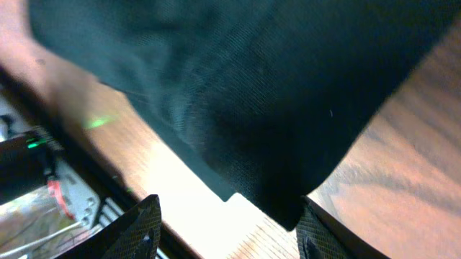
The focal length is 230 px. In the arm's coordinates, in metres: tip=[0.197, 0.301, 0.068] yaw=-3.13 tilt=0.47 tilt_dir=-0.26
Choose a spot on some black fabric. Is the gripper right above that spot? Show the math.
Black fabric: pixel (256, 79)
Where the gripper would land: (244, 192)
Gap right in the picture ≈ -0.006 m (measured in the arm's xy plane; from this camera angle, the point appears right of the landing spot)
Gap up in the picture ≈ 0.050 m
Picture right, in the arm's axes = (cos(yaw), sin(yaw)) = (cos(-3.13), sin(-3.13)) = (-1.000, -0.012)
Picture up, in the arm's axes = (-sin(yaw), cos(yaw)) = (0.012, -1.000)
Move = gap right · picture right + gap up · picture up = -0.006 · (-1.000, -0.012) + 0.050 · (0.012, -1.000) = (0.007, -0.050) m
Goal = tip + move = (0.197, 0.301) + (0.007, -0.050) = (0.204, 0.251) m
Length of the move = √(0.007² + (-0.050)²) = 0.050 m
Lined up (within 0.02 m)? 0.050 ≥ 0.02, so no
